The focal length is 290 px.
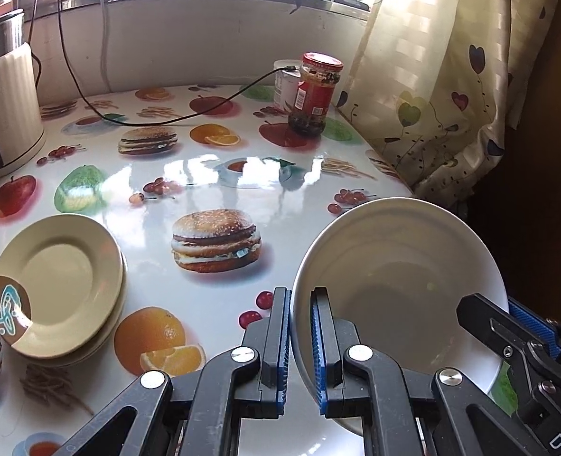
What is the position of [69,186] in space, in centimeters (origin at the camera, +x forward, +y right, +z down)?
(30.7, -27.8, -5.2)

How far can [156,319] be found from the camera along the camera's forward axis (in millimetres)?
231

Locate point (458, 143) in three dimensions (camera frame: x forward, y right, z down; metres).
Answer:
(0.575, 0.417, -0.200)

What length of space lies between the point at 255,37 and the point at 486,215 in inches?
36.19

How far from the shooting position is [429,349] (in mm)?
139

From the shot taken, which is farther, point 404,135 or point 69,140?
point 404,135

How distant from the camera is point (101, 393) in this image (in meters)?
0.175

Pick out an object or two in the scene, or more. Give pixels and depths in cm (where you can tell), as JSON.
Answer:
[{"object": "fruit-and-burger tablecloth", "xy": [214, 185], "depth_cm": 35.8}, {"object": "white kettle", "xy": [10, 94]}, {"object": "red-lidded jar", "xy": [316, 94], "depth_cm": 42.5}]

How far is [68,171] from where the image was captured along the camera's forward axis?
325 millimetres

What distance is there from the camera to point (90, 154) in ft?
1.170

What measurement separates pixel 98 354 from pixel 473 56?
771 mm

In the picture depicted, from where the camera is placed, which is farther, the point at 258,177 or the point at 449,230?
the point at 258,177

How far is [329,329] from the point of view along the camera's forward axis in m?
0.091

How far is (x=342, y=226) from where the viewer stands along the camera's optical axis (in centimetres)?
13.1

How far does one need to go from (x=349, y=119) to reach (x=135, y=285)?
551 mm

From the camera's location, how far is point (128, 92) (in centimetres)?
50.1

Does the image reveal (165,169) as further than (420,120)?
No

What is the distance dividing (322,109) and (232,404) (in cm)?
45.9
